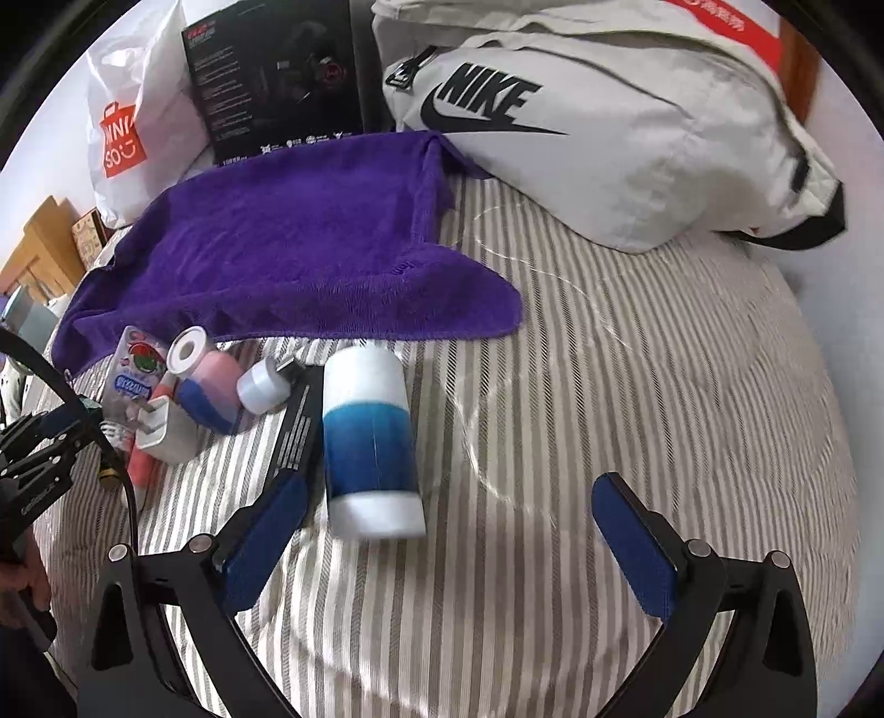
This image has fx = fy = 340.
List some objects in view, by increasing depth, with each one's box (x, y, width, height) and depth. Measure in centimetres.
- blue and white bottle: [323, 346, 103, 194]; 10.7 cm
- white tape roll: [166, 326, 51, 53]; 14.4 cm
- purple towel: [52, 132, 470, 244]; 21.5 cm

